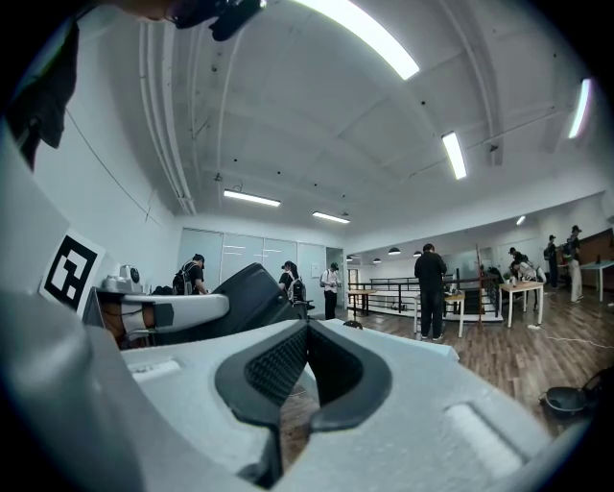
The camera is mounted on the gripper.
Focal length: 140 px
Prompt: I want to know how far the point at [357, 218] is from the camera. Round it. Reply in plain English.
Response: The distance between the lens and the point at [357, 218] is 531 centimetres.

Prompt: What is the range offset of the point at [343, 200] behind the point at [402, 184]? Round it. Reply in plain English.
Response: In this image, the point at [343, 200] is behind the point at [402, 184] by roughly 105 centimetres.

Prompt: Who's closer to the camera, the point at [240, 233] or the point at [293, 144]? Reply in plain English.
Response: Comparing how far the point at [240, 233] and the point at [293, 144] are from the camera, the nearer is the point at [293, 144].

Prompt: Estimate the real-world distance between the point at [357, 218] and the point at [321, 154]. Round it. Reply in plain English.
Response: From the point at [357, 218] to the point at [321, 154] it is 312 centimetres.

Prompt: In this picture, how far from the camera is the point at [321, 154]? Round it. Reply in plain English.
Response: The z-distance from the camera to the point at [321, 154] is 273 centimetres.

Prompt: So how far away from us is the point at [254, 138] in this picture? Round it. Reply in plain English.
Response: The photo places the point at [254, 138] at a depth of 228 centimetres.

